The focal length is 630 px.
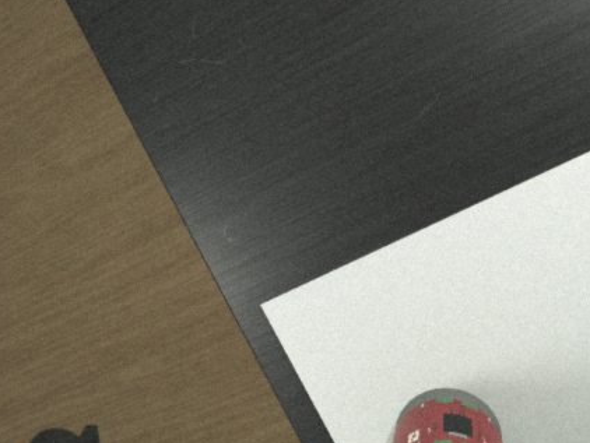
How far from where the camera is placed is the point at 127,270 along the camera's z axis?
1.41 meters

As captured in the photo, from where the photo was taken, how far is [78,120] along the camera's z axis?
1.38 meters

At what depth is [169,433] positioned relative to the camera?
1.46m

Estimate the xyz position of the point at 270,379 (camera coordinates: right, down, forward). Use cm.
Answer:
(-1.6, 10.1, 40.3)

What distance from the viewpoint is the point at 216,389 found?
4.637 feet

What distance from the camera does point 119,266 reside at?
1.42m

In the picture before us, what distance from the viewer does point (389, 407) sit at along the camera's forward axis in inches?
15.11

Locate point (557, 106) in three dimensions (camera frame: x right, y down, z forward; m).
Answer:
(0.140, -0.061, 0.334)

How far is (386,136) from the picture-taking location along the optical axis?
35.9cm

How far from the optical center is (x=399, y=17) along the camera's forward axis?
34.6 cm

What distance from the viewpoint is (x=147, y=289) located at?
1.41 m

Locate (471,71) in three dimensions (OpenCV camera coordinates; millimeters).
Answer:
(96, -81, 341)

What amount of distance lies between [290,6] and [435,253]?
6.31 inches
